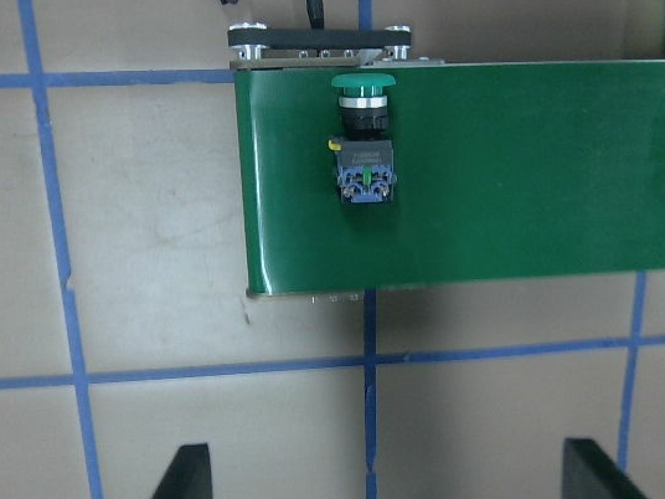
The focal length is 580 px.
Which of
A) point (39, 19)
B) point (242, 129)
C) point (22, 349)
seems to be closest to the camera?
point (242, 129)

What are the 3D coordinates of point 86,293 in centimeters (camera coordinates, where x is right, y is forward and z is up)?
(-19.5, 45.7, -3.5)

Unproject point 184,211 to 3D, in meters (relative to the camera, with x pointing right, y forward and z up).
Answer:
(-0.115, 0.448, 0.029)

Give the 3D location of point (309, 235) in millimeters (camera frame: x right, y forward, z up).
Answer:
(-15, 388, 10)

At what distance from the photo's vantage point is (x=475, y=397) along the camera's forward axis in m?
0.513

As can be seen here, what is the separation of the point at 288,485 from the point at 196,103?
338mm

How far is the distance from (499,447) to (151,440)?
310mm

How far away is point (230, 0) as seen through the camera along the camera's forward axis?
15.93 inches

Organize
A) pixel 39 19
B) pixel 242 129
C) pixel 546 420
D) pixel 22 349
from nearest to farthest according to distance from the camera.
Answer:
pixel 242 129
pixel 39 19
pixel 22 349
pixel 546 420

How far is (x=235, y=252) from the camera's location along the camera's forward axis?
460 mm

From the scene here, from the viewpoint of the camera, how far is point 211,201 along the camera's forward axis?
44.8 cm

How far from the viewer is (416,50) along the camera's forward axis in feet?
1.430

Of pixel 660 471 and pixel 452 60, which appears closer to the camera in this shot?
pixel 452 60

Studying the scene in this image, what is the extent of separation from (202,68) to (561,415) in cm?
43.0

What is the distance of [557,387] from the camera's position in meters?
0.519

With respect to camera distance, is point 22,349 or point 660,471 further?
point 660,471

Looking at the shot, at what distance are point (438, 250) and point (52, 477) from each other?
14.96 inches

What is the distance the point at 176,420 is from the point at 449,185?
0.301 m

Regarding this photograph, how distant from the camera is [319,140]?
14.73 inches

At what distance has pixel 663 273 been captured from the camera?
0.501m

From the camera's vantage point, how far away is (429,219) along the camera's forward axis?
39.5 centimetres

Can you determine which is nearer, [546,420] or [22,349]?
[22,349]

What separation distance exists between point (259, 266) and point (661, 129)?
294 millimetres
